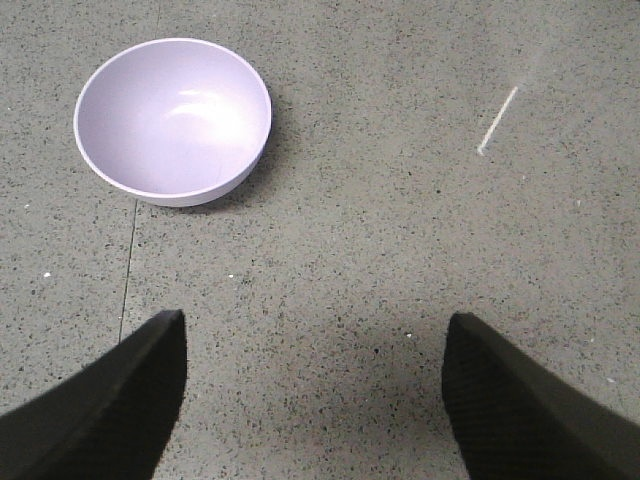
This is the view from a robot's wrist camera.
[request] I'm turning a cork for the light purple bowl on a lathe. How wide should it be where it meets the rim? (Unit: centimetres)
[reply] Approx. 12.6cm
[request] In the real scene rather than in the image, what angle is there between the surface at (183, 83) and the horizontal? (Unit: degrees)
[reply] Approx. 58 deg
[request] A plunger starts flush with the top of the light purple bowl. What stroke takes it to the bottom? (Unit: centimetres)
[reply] Approx. 4.8cm
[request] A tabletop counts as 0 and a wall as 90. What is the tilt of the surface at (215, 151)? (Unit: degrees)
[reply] Approx. 7 deg
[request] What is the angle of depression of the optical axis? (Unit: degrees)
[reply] Approx. 67 deg
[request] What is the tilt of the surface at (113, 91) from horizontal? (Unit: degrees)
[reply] Approx. 68 deg
